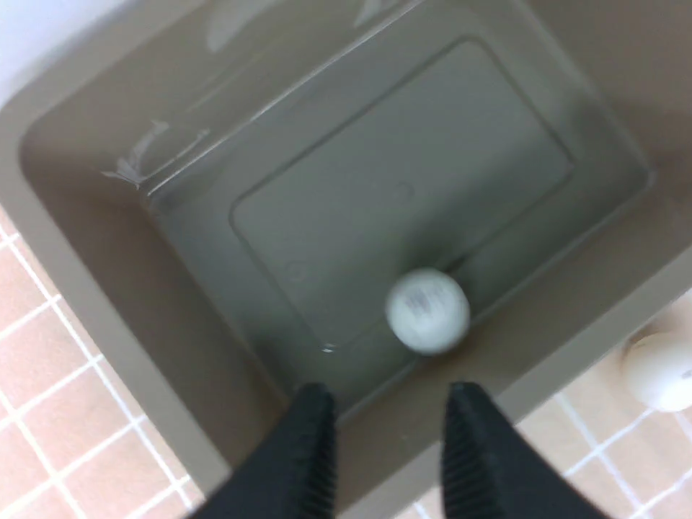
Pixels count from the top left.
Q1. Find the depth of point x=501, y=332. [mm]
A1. 319 mm

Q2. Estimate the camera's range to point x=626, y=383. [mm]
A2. 347 mm

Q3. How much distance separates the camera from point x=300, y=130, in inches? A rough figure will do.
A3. 14 in

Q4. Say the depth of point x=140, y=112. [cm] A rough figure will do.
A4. 30 cm

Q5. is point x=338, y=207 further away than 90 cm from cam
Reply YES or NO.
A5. NO

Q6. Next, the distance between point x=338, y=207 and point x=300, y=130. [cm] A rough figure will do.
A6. 5 cm

